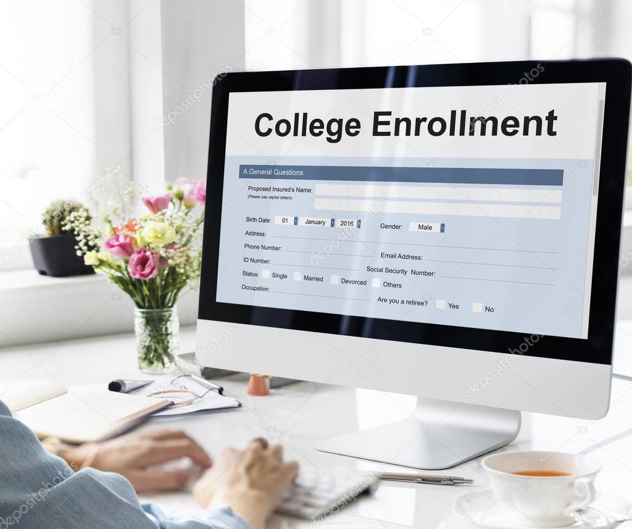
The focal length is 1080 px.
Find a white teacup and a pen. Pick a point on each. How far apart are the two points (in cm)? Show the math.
White teacup: at (542, 489), depth ≈ 102.9 cm
Pen: at (424, 478), depth ≈ 116.0 cm
Offset in the image plane ≈ 10.0 cm
Depth offset = 116.0 − 102.9 = 13.1 cm
Total distance = √(offset in the image plane² + depth offset²) = √(10.0² + 13.1²) = 16.5 cm
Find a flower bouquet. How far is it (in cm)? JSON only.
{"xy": [149, 260], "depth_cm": 156.6}
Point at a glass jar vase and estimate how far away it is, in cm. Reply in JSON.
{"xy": [157, 339], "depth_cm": 160.4}
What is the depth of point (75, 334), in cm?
189.4
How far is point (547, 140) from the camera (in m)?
1.17
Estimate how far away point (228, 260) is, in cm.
133.3
